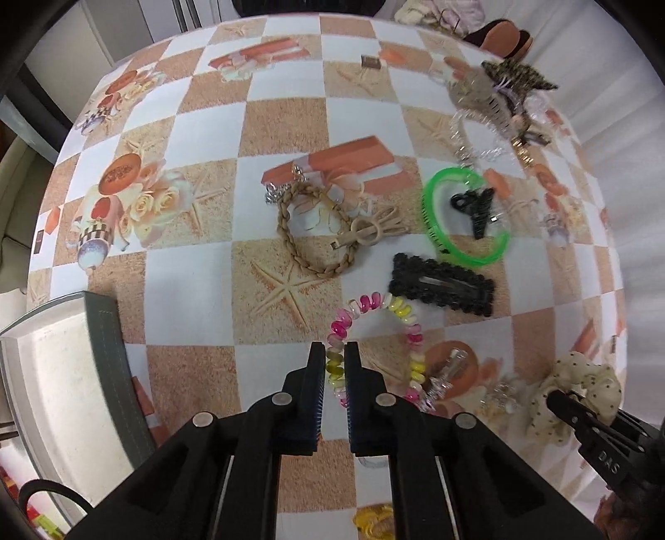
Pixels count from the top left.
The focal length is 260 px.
1. Where along the depth axis is the surface at [434, 135], counting from the camera, in centimetres? Answer in JSON.
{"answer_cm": 18.1}
2. Which is the closer of the two, the surface at [380, 387] or the surface at [149, 174]? Answer in JSON.
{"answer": "surface at [380, 387]"}
3. What distance separates the surface at [412, 290] from the camera, in centimetres? Answer in JSON.
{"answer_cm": 15.3}
4. Less than 8 cm between the lens and the surface at [350, 168]? Answer in JSON.
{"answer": false}
5. The surface at [171, 243]: less than 7.2 cm from camera? Answer in JSON.
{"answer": false}
6. the depth at the surface at [390, 320], in centimetres? Answer in JSON.
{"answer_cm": 15.4}
